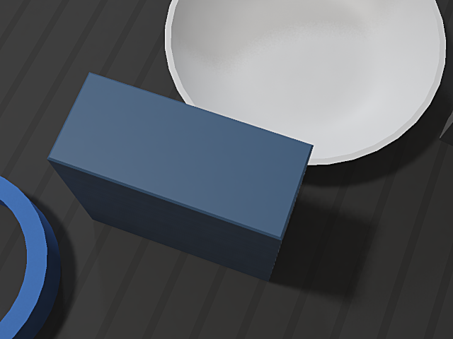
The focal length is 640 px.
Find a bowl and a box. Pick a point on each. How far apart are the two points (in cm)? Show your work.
Bowl: at (310, 67), depth ≈ 33.4 cm
Box: at (180, 174), depth ≈ 23.0 cm
Gap across the image ≈ 8.2 cm
Depth gap = 33.4 - 23.0 = 10.4 cm
Total distance = √(gap across the image² + depth gap²) = √(8.2² + 10.4²) = 13.2 cm
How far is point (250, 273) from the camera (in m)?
0.296
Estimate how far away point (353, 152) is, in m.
0.293
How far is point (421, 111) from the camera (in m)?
0.299
